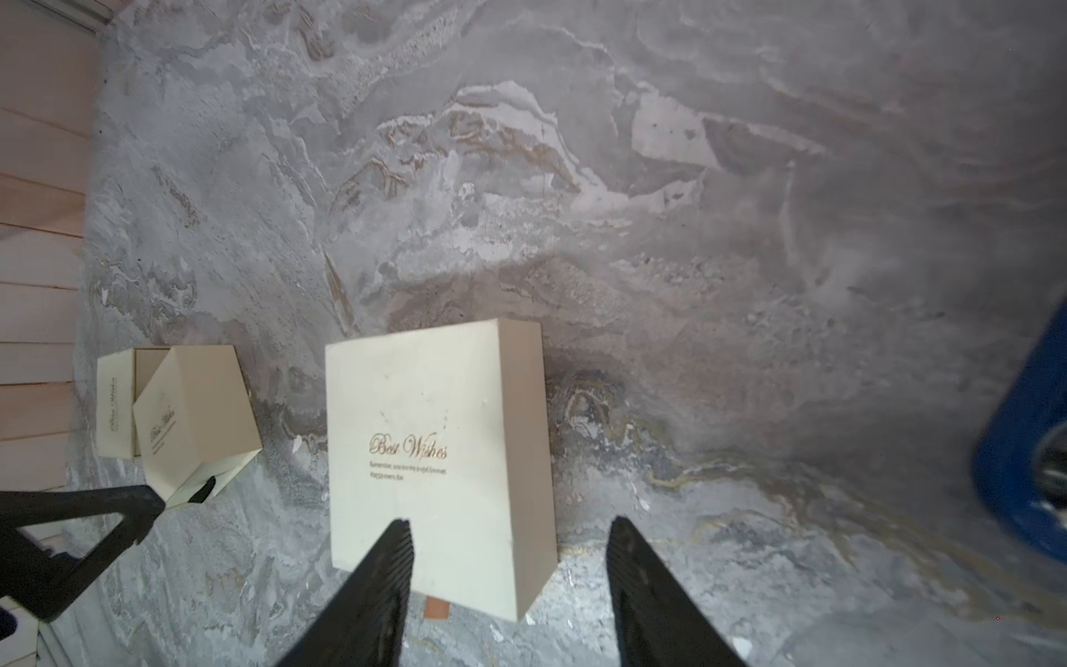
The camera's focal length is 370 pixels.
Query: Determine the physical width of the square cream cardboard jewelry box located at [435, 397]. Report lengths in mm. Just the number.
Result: 99
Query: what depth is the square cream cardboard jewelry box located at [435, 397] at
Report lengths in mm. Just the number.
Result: 141
